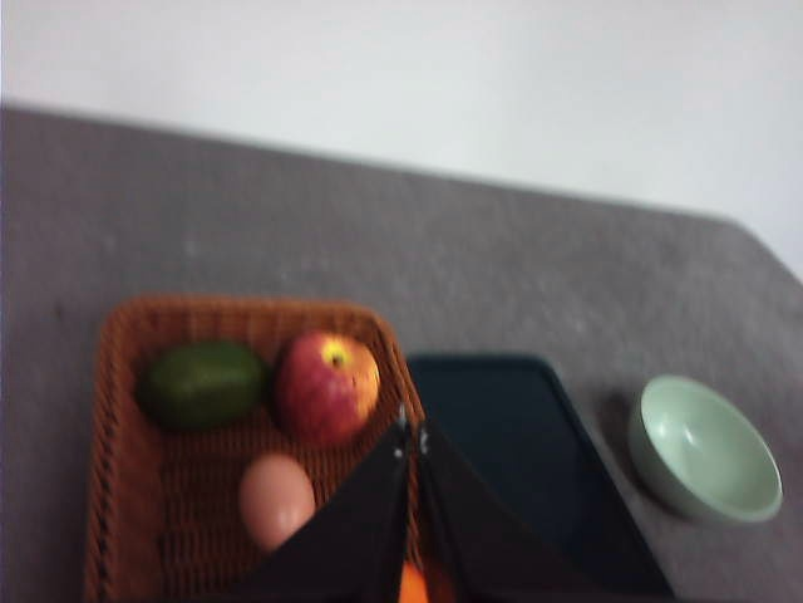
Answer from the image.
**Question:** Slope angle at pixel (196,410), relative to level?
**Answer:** ~71°

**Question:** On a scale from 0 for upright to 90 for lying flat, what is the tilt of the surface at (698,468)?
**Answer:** ~89°

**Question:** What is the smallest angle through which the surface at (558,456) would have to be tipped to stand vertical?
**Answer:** ~89°

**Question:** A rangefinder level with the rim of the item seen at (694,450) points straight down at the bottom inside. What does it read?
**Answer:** ~0.043 m

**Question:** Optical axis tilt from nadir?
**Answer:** ~51°

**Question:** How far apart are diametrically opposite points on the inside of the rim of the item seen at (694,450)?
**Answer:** ~0.134 m

